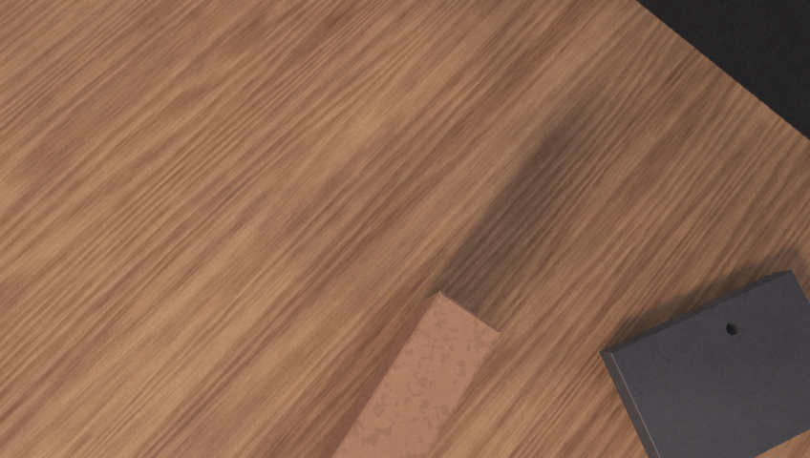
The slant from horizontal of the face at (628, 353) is 0 deg.
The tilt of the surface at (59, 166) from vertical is 90 deg.
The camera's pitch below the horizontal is 78 deg.
